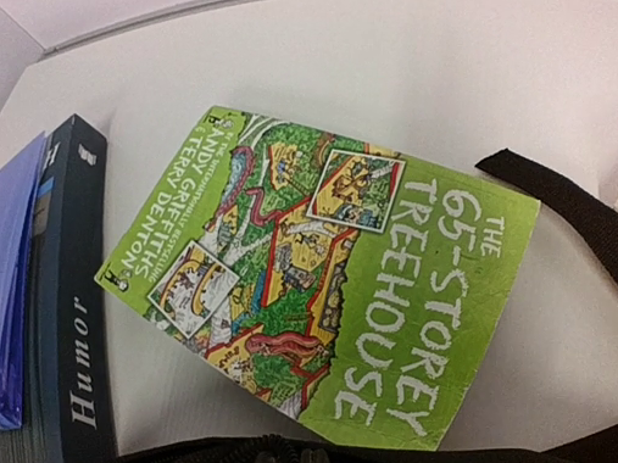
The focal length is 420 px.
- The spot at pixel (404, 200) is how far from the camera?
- It's roughly 0.187 m from the lens.
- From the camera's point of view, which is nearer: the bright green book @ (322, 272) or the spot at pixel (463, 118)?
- The bright green book @ (322, 272), I think.
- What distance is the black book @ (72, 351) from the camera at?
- Depth: 0.210 m.
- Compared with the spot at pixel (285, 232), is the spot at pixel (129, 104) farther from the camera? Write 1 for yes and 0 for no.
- 1
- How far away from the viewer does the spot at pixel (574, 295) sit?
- Approximately 0.167 m.
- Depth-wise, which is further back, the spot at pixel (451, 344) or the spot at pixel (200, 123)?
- Probably the spot at pixel (200, 123).
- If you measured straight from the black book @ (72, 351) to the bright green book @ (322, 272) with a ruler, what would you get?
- 0.154 m
